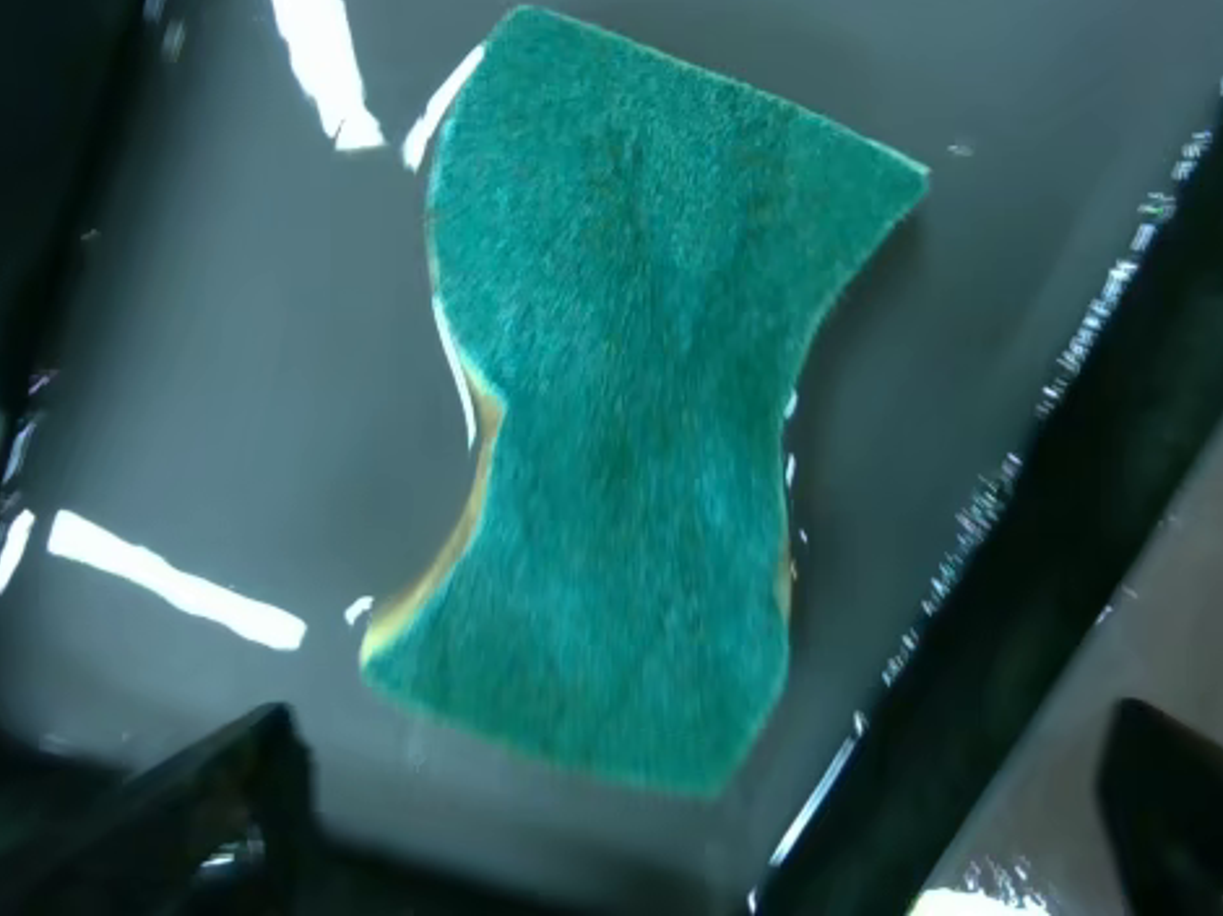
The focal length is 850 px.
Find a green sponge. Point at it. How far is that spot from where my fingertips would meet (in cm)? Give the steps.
Where the fingertips would meet: at (697, 747), depth ≈ 9.5 cm
Green sponge: at (662, 212), depth ≈ 12.3 cm
Forward = object depth - fingertip depth = 12.3 - 9.5 = 2.8 cm
Right of the fingertips ≈ -0.5 cm
Down from the fingertips ≈ -6.8 cm
Straight-line distance = √(forward² + right² + down²) = √(2.8² + (-0.5)² + (-6.8)²) = 7.4 cm
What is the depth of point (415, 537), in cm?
16.2
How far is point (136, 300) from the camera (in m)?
0.14
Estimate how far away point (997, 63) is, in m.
0.15
